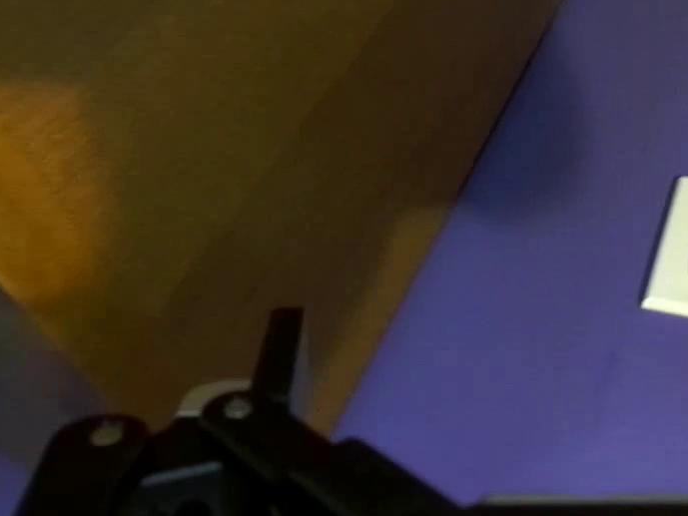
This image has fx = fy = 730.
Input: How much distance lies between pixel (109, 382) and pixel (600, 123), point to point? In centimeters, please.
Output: 45.8 centimeters
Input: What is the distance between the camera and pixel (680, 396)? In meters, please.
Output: 0.404 meters
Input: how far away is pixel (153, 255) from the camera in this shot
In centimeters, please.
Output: 28.6 centimeters
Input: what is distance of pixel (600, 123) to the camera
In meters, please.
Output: 0.589 meters
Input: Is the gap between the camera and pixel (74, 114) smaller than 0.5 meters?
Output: yes
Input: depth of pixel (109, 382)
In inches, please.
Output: 10.9 inches
